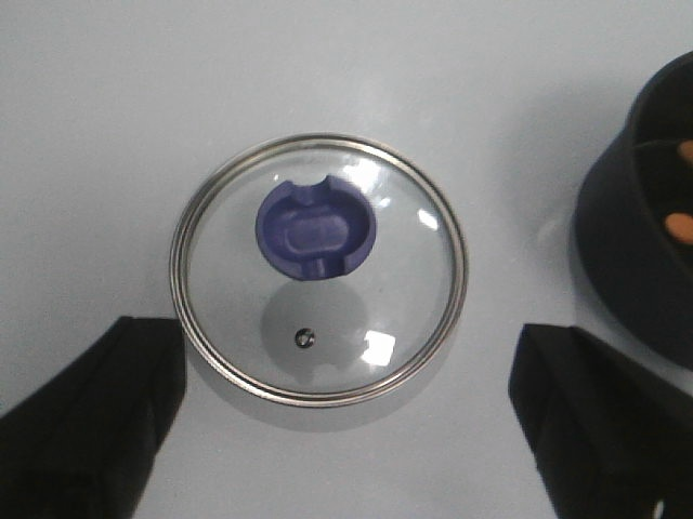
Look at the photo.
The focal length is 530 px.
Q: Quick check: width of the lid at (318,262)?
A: The lid at (318,262): about 17.3cm.
